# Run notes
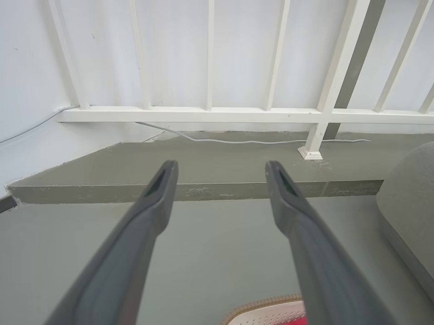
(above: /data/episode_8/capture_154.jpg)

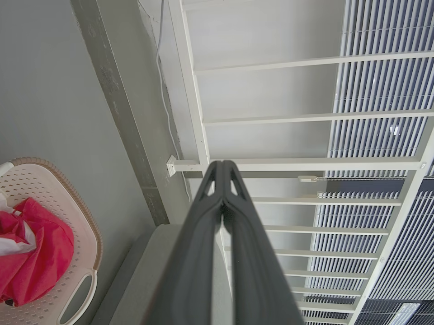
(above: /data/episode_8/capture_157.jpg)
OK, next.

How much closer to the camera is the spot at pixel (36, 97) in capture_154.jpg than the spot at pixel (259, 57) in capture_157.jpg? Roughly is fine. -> 0.32 m
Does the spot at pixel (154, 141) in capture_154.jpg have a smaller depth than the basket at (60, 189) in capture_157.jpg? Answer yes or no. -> no
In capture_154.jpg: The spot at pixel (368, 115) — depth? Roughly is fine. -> 0.76 m
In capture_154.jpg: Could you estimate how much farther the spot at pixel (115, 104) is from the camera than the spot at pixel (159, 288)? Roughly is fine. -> 0.27 m
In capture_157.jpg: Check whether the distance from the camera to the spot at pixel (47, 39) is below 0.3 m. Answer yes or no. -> no
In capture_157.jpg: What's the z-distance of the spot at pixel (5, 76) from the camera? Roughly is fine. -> 0.41 m
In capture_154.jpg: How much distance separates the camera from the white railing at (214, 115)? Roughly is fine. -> 0.71 m
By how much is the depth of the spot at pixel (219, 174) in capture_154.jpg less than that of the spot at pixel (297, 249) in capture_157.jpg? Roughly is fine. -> 0.55 m
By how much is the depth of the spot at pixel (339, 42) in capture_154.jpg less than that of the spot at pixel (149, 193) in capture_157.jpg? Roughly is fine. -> 0.28 m
